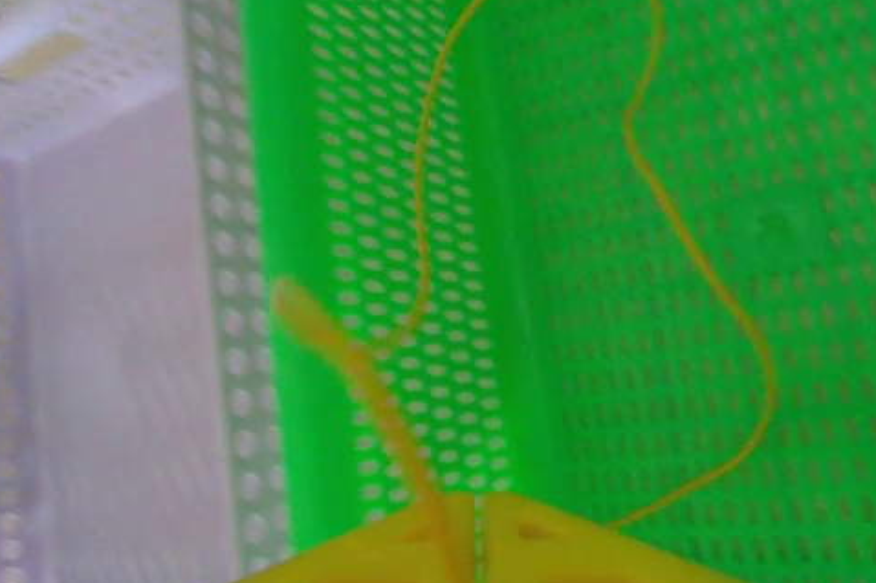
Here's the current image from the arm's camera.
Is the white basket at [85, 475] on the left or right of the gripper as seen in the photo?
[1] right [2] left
2
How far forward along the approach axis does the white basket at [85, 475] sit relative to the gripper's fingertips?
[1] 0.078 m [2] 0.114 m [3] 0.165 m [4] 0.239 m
4
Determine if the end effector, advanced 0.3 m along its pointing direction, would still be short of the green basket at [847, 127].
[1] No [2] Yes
1
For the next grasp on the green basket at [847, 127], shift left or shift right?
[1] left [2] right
2
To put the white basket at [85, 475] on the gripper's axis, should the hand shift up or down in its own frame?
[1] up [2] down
2
